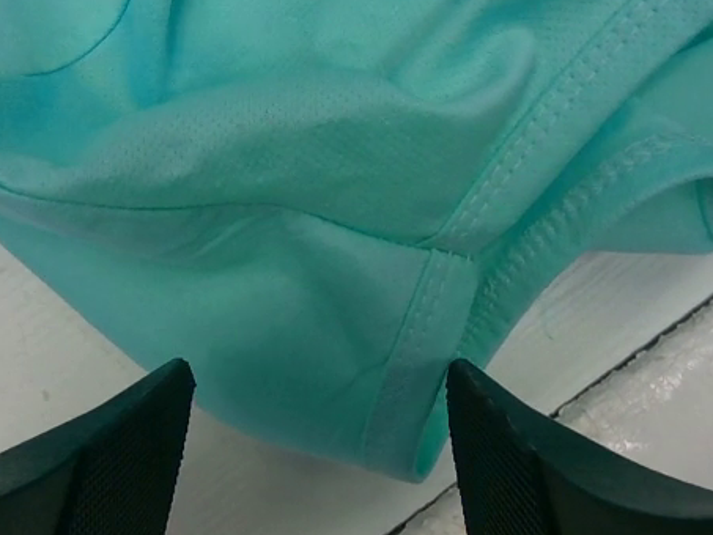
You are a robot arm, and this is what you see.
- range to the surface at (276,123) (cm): 13
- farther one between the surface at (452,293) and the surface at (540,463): surface at (452,293)
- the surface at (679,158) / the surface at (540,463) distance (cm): 9
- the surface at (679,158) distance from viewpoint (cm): 14
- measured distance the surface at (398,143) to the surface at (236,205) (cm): 4
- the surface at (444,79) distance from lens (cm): 14
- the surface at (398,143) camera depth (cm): 13
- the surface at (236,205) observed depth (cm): 14
